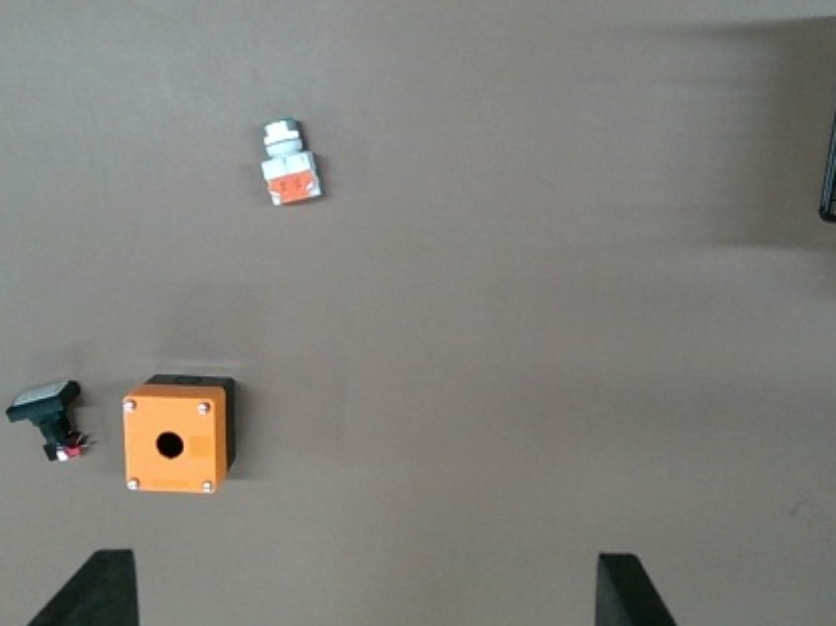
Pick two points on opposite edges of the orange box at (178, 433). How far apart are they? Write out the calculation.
Real size ~ 8.3 cm
Edges: (123, 433), (232, 433)
Size in pixels = 232 - 123 = 109 px
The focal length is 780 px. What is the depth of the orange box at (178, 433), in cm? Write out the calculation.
Depth = focal length * real size / size in pixels = 780 * 8.3 / 109 = 59.4 cm
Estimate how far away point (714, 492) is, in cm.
66.4
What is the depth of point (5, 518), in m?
0.69
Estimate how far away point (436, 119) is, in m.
0.61
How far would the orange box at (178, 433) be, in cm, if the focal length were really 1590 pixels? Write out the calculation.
Depth = focal length * real size / size in pixels = 1590 * 8.3 / 109 = 121.1 cm
